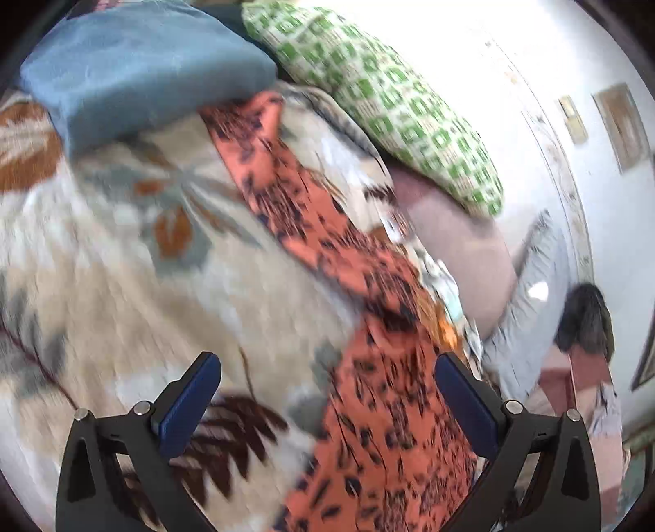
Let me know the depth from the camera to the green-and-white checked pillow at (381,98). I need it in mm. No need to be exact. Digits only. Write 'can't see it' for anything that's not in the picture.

331

